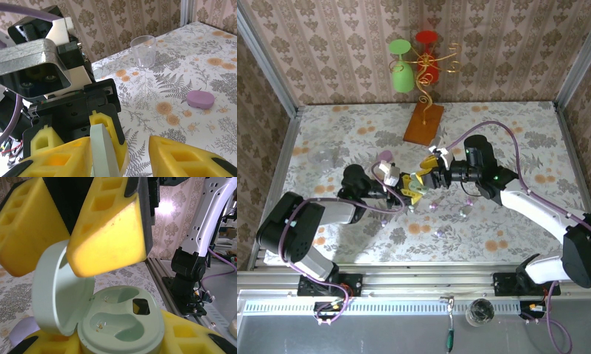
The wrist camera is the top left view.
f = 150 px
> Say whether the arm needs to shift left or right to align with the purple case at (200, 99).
Right
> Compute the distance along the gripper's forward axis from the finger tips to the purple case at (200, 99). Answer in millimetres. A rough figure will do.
Roughly 225 millimetres
